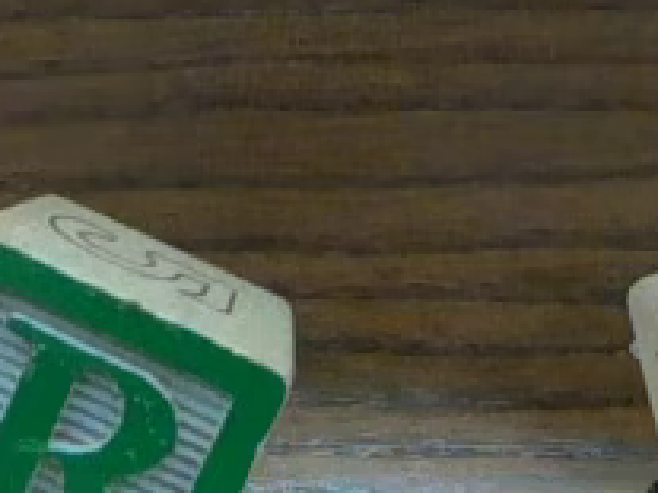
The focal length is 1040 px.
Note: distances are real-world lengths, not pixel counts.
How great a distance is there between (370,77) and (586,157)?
24mm

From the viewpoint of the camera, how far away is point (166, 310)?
84 mm

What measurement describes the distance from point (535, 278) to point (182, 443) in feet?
0.155

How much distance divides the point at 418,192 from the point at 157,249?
0.094ft

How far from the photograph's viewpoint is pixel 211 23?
10.9 centimetres

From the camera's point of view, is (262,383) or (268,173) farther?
(268,173)

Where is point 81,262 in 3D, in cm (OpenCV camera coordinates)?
(-2.1, 0.1, 8.6)

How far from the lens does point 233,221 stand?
4.42 inches

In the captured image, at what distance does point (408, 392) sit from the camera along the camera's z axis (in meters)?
0.116

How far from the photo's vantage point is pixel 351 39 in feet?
0.361

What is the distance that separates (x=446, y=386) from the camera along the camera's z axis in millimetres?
116

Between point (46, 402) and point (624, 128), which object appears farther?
point (624, 128)

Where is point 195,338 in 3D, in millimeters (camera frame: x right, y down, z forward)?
(-11, 7, 82)

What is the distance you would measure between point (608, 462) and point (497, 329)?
19mm

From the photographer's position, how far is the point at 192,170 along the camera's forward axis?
11.1 cm

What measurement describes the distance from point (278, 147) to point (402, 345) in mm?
25

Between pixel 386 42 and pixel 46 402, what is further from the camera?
pixel 386 42

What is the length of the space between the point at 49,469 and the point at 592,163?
64mm

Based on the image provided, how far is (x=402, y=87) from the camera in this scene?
0.111 metres

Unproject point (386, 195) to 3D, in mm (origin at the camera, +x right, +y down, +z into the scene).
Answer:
(6, -6, 113)

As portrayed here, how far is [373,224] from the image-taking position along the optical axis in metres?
0.113
